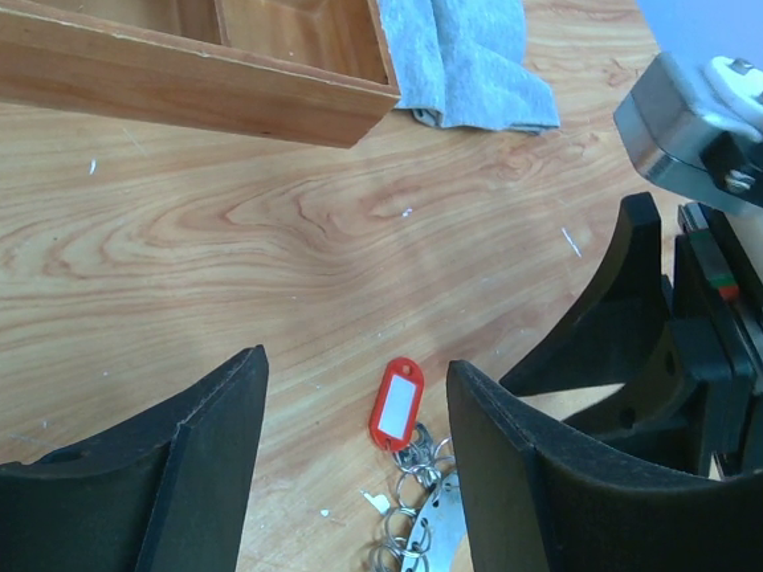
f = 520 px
- After going 3 centimetres forward, am I still short of the red tag located at column 399, row 395? (yes/no)
= Yes.
- what sideways move puts the gripper in line with the red tag located at column 399, row 395? Measure in centimetres.
= 2.1 to the right
- After a 10 centimetres push forward along its pointing axis, is the end effector still shy of the grey cloth located at column 456, row 31? (yes/no)
= Yes.
- Distance between end-effector fingertips and the wooden tray located at column 143, row 45? Measure in centimetres. Just the number.
= 14.1
- Does the direction the gripper faces take it within 3.8 centimetres of the grey cloth located at column 456, row 31? (yes/no)
= No.
